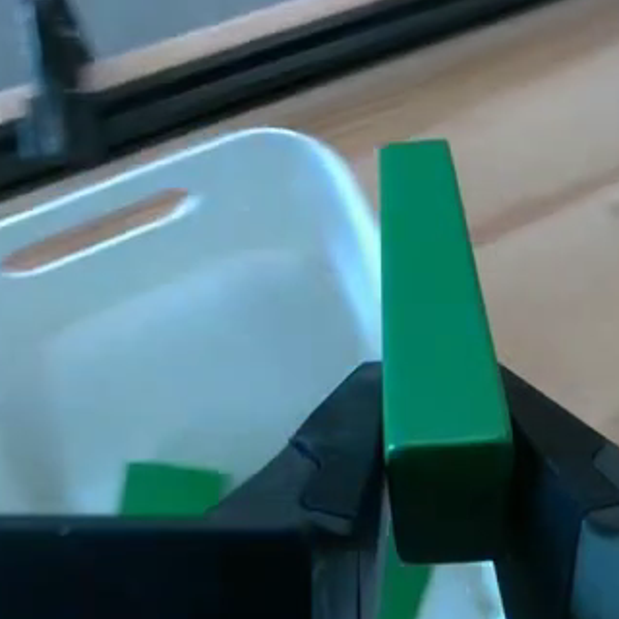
Pulled directly away from the camera, would the black frame rail at pixel (47, 95) lead the way ahead of the green bar block at pixel (436, 300)?
=> Yes
A horizontal line sweeps down the photo from the top edge. Which of the green bar block at pixel (436, 300) or the black frame rail at pixel (47, 95) does it touch first?
=> The black frame rail
A crop window is centered on the black frame rail at pixel (47, 95). To re-center it on the green bar block at pixel (436, 300), which way should it slide, left or right?
=> Right
If the robot shifts sideways to the camera's right, does it go away from or toward the black frame rail at pixel (47, 95)?
=> Away from
If the rule is 'grab the green bar block at pixel (436, 300) unless it is farther from the camera than the black frame rail at pixel (47, 95)', should the green bar block at pixel (436, 300) be grabbed?
=> Yes
